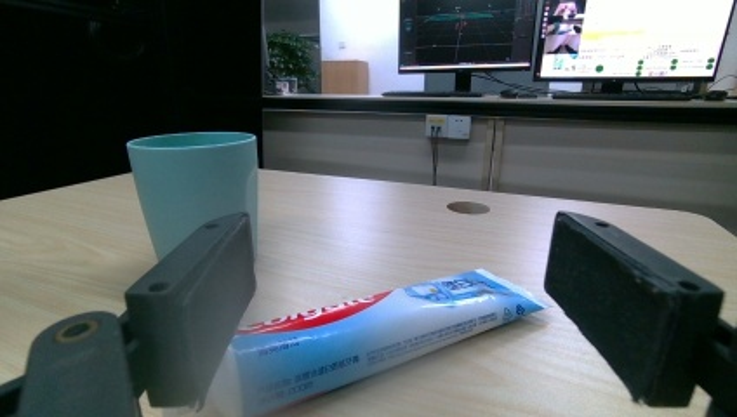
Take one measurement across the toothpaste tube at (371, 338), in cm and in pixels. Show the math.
Actual span ≈ 3.4 cm
Edge pixels: (359, 300), (382, 369)
Span in pixels = sqrt((382 - 359)^2 + (369 - 300)^2) = 73 px
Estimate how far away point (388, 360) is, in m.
0.180
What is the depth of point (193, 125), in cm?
140.0
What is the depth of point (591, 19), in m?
1.408
